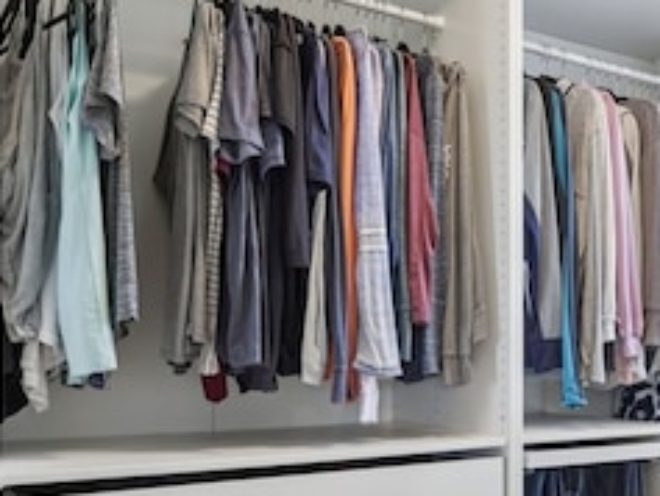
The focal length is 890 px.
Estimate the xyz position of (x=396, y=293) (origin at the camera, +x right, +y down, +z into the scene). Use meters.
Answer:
(0.15, 0.10, 1.93)

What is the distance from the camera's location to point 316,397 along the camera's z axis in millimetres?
2360

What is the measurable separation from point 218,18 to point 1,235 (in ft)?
1.89

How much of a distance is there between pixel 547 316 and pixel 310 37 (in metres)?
0.81

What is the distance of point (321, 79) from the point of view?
6.27ft

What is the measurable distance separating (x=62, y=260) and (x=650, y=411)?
1525 millimetres

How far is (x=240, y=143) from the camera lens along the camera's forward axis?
71.3 inches

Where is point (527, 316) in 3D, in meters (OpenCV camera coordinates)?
(0.48, 0.16, 2.12)

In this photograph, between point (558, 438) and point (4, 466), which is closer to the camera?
point (4, 466)

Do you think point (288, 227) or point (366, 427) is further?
point (366, 427)

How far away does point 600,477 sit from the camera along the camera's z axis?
2.17 m

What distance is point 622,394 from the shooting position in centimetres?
243

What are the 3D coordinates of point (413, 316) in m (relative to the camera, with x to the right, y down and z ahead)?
(0.18, 0.15, 1.93)

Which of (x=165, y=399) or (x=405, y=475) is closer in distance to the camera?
(x=405, y=475)

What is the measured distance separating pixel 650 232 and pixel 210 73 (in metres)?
1.11

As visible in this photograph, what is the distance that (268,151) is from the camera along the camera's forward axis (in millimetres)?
1842

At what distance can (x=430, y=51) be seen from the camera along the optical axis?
7.65 ft

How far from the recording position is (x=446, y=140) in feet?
6.71

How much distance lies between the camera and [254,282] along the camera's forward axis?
5.95ft

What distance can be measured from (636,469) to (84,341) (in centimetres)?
134

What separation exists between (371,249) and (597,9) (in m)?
1.19
